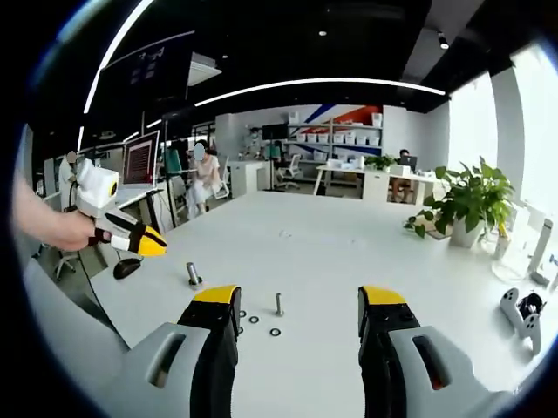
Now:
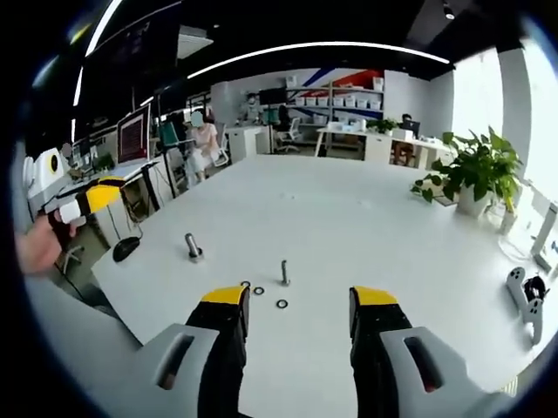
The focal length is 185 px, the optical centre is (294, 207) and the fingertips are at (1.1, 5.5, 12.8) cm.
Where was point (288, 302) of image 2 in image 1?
[281, 331]
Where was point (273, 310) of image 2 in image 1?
[266, 337]
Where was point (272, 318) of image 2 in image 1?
[265, 344]
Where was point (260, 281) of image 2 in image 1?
[255, 311]
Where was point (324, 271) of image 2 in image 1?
[317, 303]
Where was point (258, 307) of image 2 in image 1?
[252, 334]
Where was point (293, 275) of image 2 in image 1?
[286, 307]
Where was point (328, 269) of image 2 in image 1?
[320, 301]
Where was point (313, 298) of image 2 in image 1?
[305, 327]
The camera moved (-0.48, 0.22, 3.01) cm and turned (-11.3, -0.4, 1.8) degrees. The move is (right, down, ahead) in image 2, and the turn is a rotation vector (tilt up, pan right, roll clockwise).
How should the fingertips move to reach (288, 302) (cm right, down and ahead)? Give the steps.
Match in image 1: (281, 331)
Lens distortion: too large to triangulate
Depth ≈ 28.1 cm
Right of the camera ≈ -1.1 cm
Down from the camera ≈ 16.0 cm
Offset = (right, down, depth) - fingertips = (-1.1, 16.0, 28.1) - (1.1, 5.5, 12.8) = (-2.2, 10.5, 15.3) cm
Between the fingers? no
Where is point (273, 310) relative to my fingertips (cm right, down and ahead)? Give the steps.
Match in image 1: (266, 337)
Lens distortion: too large to triangulate
Depth ≈ 26.7 cm
Right of the camera ≈ -3.5 cm
Down from the camera ≈ 16.9 cm
Offset = (right, down, depth) - fingertips = (-3.5, 16.9, 26.7) - (1.1, 5.5, 12.8) = (-4.6, 11.4, 13.9) cm
Between the fingers? no
